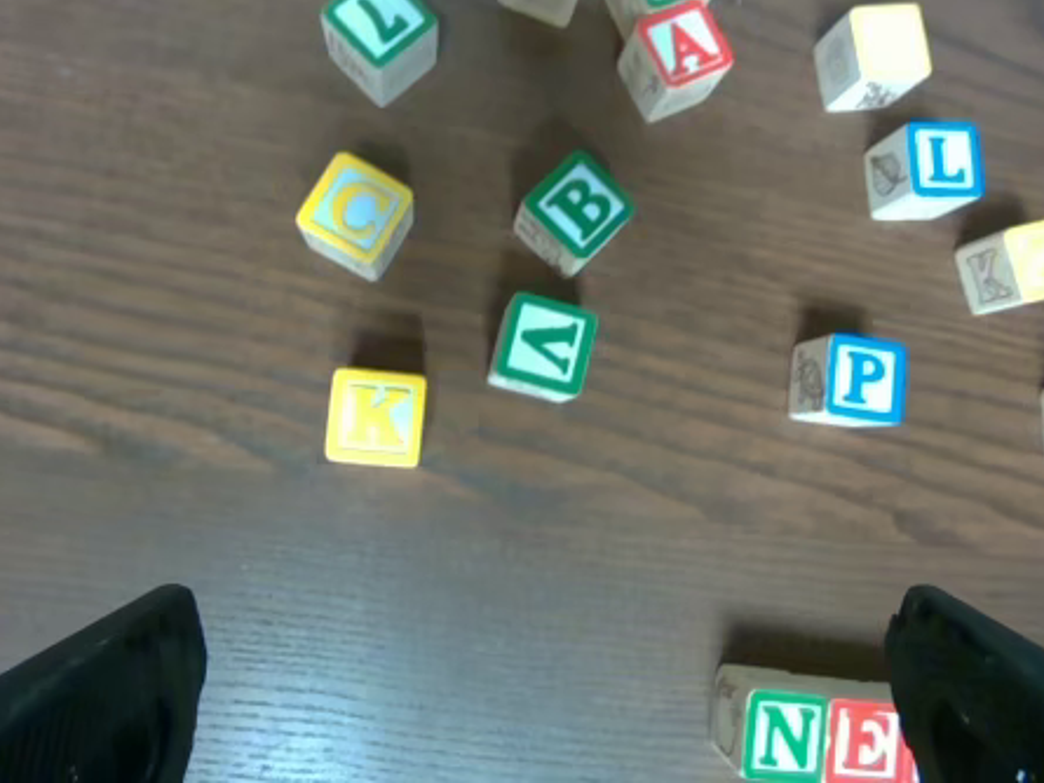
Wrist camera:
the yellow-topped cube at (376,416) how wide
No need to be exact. I'd estimate 3 cm.
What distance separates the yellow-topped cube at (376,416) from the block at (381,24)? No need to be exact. It comes to 14 cm.
